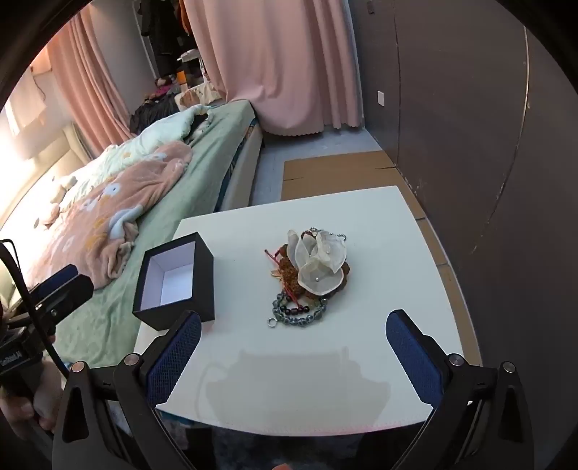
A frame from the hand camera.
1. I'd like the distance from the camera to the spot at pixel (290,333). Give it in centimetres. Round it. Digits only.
25
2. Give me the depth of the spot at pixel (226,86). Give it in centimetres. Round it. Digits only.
120
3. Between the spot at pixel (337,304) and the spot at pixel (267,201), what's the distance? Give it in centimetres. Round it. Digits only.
98
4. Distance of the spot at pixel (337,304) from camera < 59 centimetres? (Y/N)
Y
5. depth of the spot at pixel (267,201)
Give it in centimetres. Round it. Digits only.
116
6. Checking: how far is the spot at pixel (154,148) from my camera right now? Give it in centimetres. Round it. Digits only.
74
